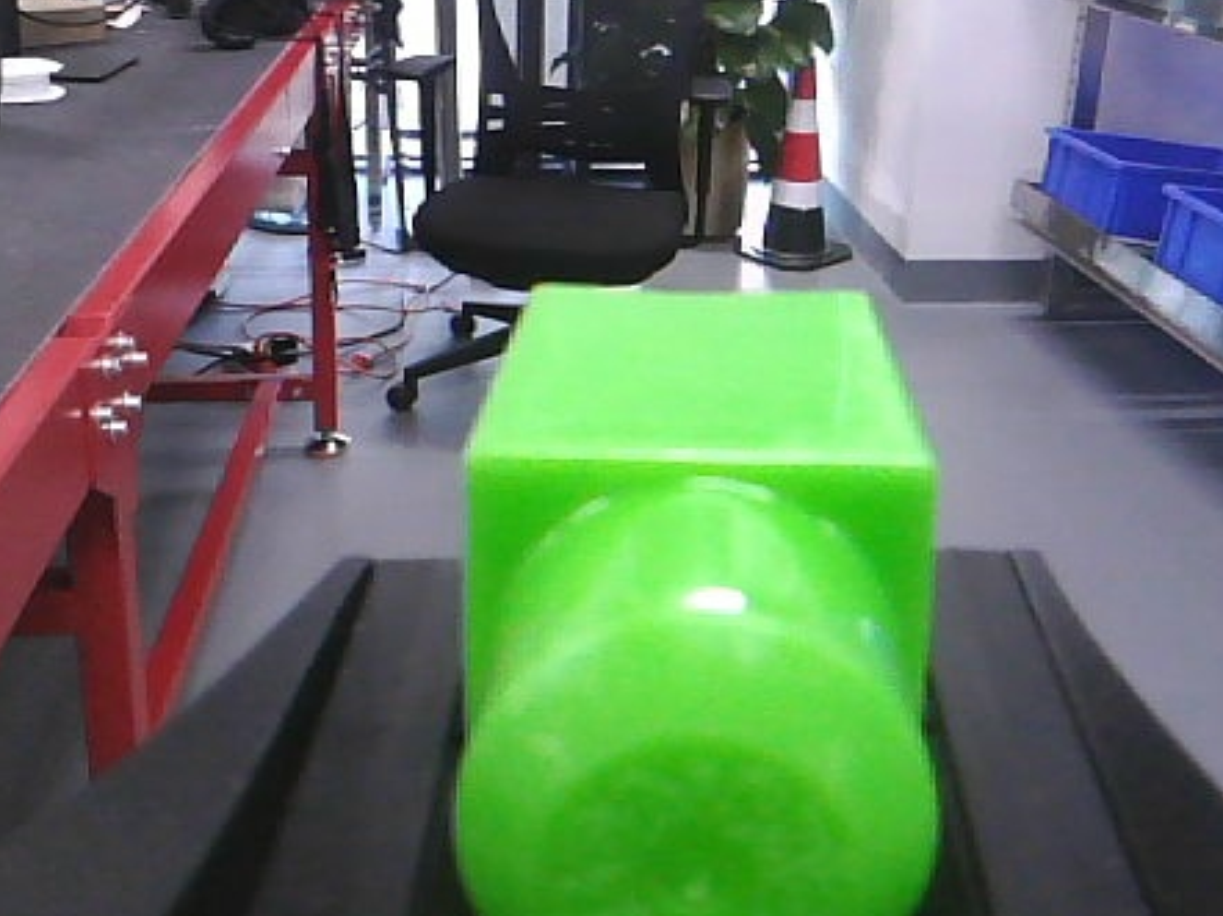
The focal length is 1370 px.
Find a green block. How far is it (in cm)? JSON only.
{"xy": [693, 784], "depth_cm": 7.6}
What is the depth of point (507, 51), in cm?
270.6
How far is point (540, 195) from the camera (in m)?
2.604
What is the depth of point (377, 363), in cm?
276.7
